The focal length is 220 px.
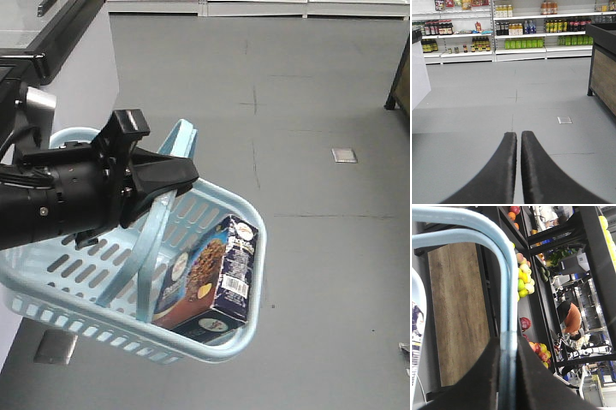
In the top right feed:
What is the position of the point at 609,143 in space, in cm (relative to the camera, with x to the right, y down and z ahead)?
(70.6, 30.9, 164.6)

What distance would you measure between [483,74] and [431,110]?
3.838ft

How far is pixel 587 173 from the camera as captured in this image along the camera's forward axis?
55.13 inches

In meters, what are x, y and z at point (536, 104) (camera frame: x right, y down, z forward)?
(0.234, 0.024, 2.323)

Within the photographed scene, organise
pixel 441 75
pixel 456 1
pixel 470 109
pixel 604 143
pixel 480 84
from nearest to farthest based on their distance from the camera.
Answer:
pixel 604 143
pixel 470 109
pixel 480 84
pixel 441 75
pixel 456 1

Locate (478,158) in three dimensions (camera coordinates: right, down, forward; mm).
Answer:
(-252, 400, 1587)

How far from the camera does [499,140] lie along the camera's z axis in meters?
1.77

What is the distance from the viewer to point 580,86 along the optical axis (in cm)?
269.7

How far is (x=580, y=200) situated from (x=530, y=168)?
0.088ft

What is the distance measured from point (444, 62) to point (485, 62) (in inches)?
29.19

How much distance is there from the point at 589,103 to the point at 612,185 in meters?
1.09

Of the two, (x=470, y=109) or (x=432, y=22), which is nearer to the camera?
(x=470, y=109)

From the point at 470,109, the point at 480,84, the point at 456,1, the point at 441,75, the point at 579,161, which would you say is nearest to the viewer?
the point at 579,161

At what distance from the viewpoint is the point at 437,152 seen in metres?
1.68

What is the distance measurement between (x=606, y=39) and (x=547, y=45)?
2.51 metres

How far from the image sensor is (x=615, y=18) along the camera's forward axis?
3891 millimetres

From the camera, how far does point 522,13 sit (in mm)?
3959

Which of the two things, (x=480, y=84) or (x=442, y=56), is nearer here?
(x=480, y=84)

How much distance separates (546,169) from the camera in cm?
8.2

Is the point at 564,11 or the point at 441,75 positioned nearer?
the point at 441,75

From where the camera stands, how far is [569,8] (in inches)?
154.24

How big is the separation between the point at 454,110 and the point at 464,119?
0.781 feet

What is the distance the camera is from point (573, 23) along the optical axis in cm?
378.6
